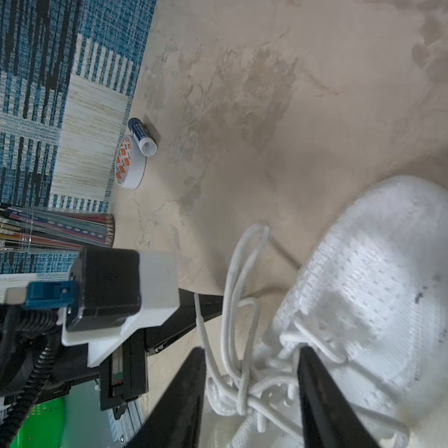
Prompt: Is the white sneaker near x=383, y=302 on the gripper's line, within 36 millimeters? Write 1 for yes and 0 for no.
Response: 0

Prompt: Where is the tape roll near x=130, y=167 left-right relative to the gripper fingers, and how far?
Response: Probably 20.3 centimeters to the left.

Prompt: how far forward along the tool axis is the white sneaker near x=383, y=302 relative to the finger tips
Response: It's 3.5 centimeters.

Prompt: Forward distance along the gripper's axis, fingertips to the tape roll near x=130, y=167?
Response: It's 36.5 centimeters.

